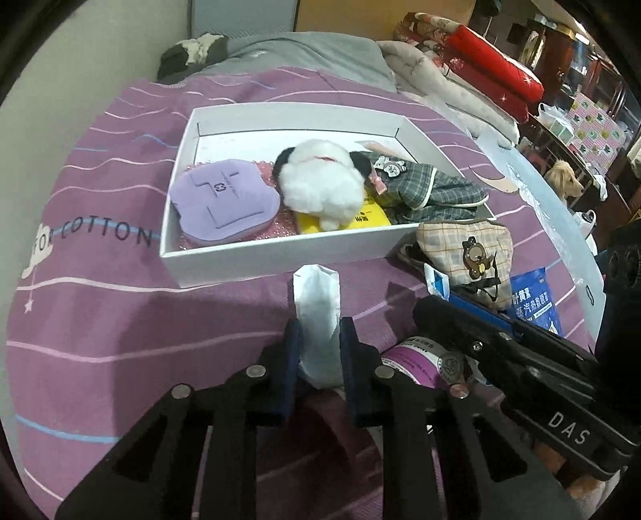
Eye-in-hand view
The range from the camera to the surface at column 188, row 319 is 121 millimetres.
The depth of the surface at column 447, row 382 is 91 millimetres.
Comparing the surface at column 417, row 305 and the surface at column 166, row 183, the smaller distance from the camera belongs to the surface at column 417, row 305.
